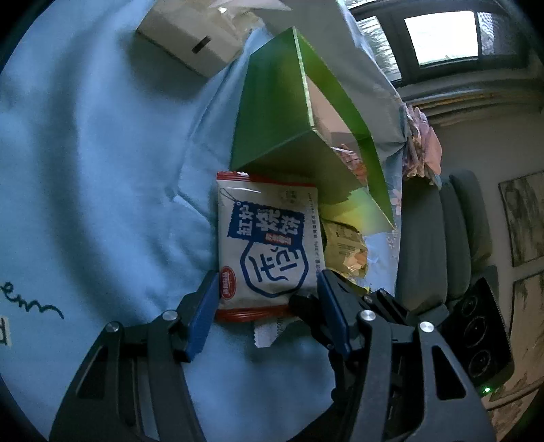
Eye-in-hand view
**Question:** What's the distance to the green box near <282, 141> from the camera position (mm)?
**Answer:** 137 mm

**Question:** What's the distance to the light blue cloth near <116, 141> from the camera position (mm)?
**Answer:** 86 mm

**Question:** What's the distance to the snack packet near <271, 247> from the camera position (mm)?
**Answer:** 134 mm

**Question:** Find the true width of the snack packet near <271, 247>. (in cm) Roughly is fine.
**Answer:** 7 cm

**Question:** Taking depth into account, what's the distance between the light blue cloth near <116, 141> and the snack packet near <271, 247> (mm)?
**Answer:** 116 mm

